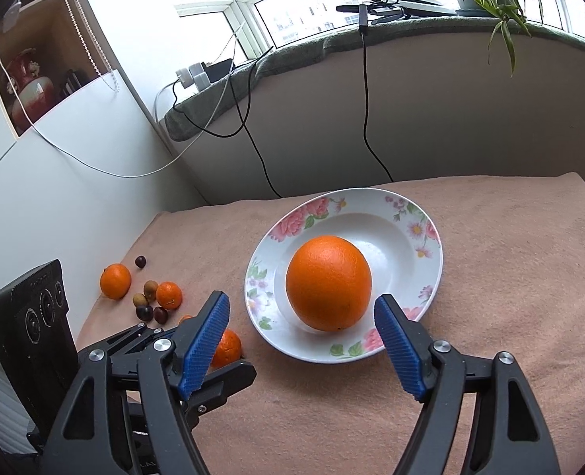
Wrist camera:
1. In terms of depth, which comes first from the camera: the smooth flowered plate seen at <417, 220> or the big orange seen at <329, 282>?
The big orange.
2. How far away from the viewer does the fuzzy pink cloth seen at <497, 299> sit (centimetres)?
Approx. 14.2 centimeters.
3. What's the distance to the spot at pixel <491, 199> from the camera position (centimetres)?
Approx. 20.1 centimeters.
